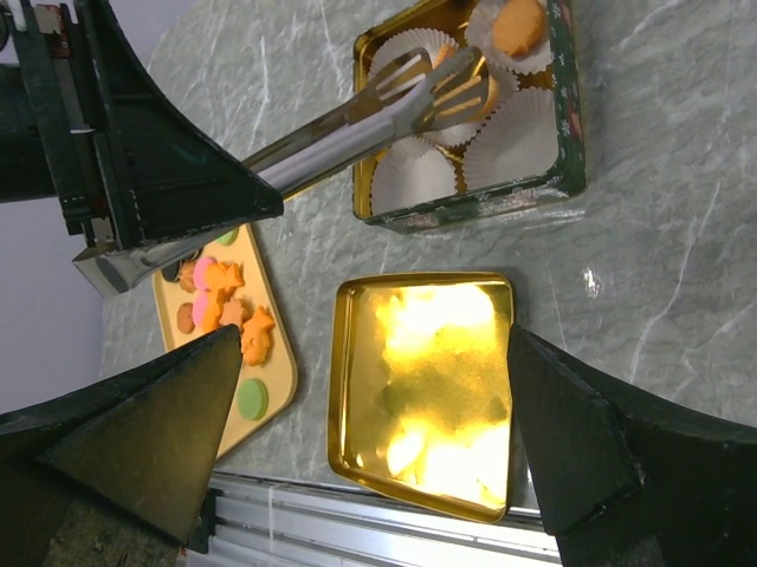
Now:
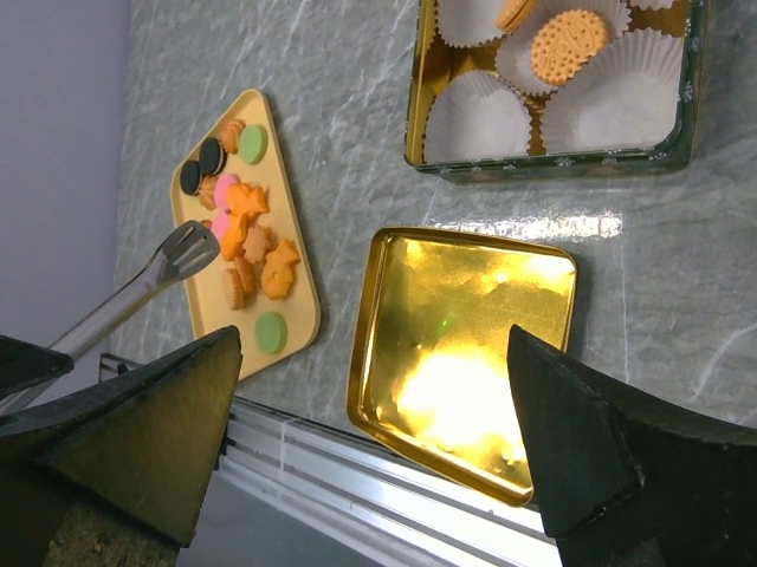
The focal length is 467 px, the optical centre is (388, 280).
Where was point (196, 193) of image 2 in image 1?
[177, 278]
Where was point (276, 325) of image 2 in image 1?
[256, 390]
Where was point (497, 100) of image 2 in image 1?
[428, 160]
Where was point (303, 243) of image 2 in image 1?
[276, 308]
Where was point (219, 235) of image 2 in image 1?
[199, 314]
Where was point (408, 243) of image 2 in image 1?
[370, 293]
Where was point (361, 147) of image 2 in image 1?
[321, 215]
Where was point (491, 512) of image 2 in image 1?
[475, 539]
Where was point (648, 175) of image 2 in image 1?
[557, 201]
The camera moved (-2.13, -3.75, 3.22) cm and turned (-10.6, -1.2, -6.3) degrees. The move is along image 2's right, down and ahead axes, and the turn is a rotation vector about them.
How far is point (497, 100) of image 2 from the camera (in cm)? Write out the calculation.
In image 1: (428, 160)
Lens distortion: small
Without the rotation = (428, 160) rotated by (10.6, 1.2, 6.3) degrees = (460, 68)
Parallax in x = 460 - 497 = -37 px
Pixels from centre = 460 - 388 = 72 px
Depth = (focal length * move right - pixels from centre * move ahead) / parallax = (467 * (-2.13) - 72 * 3.22) / (-37) = (-994.71 - 231.84) / (-37) = -1226.55 / (-37) = 33.1 cm
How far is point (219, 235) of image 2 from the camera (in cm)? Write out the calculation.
In image 1: (199, 314)
Lens distortion: small
Without the rotation = (199, 314) rotated by (10.6, 1.2, 6.3) degrees = (211, 207)
Parallax in y = 207 - 235 = -28 px
Pixels from centre = 207 - 280 = -73 px
Depth = (focal length * move down - pixels from centre * move ahead) / parallax = (467 * (-3.75) - (-73) * 3.22) / (-28) = (-1751.25 - (-235.06)) / (-28) = -1516.19 / (-28) = 54.1 cm
